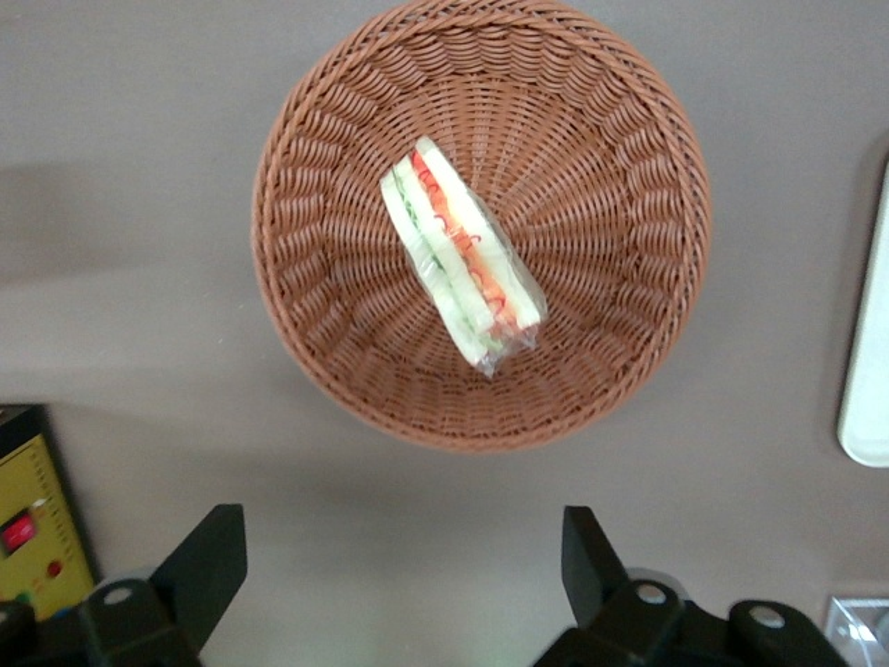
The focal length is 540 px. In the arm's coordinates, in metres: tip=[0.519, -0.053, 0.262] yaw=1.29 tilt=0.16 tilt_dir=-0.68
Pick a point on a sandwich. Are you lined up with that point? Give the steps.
Sandwich: at (463, 254)
Spot straight below the gripper: (451, 301)
Gap right in the picture: about 0.011 m
Gap up in the picture: about 0.052 m
Picture right, in the arm's axes = (cos(yaw), sin(yaw)) = (cos(1.29), sin(1.29)) = (0.277, 0.961)
Picture up, in the arm's axes = (-sin(yaw), cos(yaw)) = (-0.961, 0.277)
Move = gap right * picture right + gap up * picture up = 0.011 * (0.277, 0.961) + 0.052 * (-0.961, 0.277) = (-0.047, 0.025) m
Target = tip + move = (0.519, -0.053) + (-0.047, 0.025) = (0.472, -0.028) m
Length of the move = sqrt((-0.047)^2 + 0.025^2) = 0.053 m
Lined up (within 0.02 m)? 0.053 >= 0.02, so no
